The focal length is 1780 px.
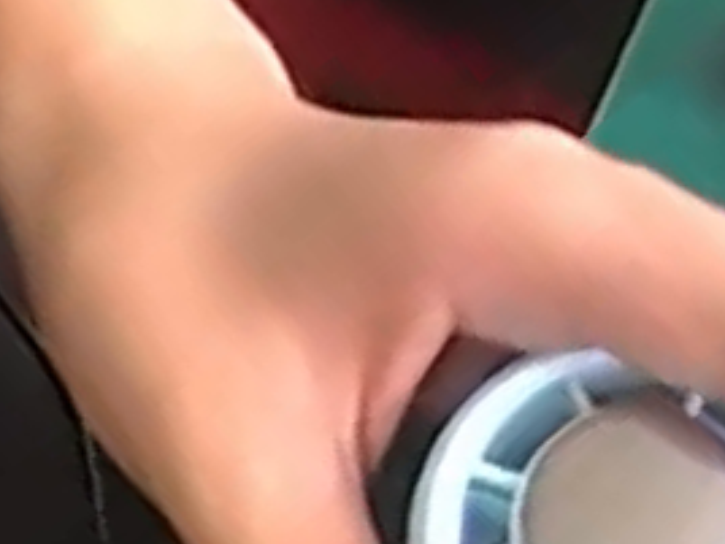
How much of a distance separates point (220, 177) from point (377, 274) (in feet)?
0.120

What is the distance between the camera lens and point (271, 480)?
0.769 ft

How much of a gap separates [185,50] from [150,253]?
5.4 cm

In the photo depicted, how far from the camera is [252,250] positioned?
249 millimetres

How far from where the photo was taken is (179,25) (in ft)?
1.006

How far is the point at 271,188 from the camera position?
0.251 meters

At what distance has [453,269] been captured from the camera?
9.09 inches

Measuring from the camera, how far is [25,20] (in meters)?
0.304

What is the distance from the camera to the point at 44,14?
303mm

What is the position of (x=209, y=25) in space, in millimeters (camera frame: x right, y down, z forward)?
(-25, -42, 311)

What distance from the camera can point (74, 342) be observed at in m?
0.265

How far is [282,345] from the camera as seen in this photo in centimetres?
24.3

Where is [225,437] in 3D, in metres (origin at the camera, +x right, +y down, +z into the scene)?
(-0.018, 0.022, 0.239)

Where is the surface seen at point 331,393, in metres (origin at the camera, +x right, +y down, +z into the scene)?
(-0.004, 0.016, 0.242)

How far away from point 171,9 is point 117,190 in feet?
0.156
